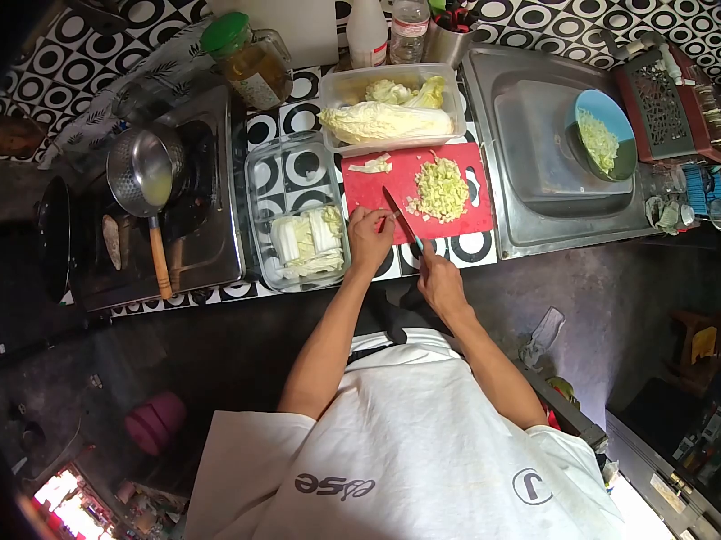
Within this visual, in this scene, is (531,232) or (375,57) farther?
(531,232)

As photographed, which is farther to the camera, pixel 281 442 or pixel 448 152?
pixel 448 152

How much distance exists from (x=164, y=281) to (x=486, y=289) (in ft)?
4.475

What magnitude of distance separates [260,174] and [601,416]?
2586mm

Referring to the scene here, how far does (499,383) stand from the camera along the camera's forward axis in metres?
0.345

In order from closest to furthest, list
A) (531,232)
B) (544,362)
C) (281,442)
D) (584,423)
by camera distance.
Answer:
(281,442) → (531,232) → (584,423) → (544,362)

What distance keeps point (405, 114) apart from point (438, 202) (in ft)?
0.594

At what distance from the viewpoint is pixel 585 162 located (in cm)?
39.3

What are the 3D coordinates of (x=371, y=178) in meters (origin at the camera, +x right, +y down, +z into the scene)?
(0.020, -0.175, 0.512)

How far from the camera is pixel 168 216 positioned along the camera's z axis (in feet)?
1.363

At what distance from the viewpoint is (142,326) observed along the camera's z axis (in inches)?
57.95

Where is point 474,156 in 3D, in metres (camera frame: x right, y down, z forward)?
(0.225, -0.230, 0.493)

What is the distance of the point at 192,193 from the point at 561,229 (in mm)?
756

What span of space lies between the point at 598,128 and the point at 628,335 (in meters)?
1.864

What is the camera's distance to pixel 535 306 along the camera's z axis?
4.331 ft

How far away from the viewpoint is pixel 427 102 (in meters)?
0.452

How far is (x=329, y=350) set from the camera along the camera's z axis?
14.94 inches

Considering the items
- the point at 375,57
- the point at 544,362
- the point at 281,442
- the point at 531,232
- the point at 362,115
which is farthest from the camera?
the point at 544,362

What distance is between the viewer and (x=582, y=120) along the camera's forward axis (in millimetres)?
387

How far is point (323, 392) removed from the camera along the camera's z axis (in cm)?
35.4

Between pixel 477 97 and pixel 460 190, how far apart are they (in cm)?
21.8

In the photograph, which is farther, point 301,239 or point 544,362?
point 544,362

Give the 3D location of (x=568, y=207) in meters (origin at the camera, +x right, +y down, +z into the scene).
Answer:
(0.543, -0.167, 0.567)
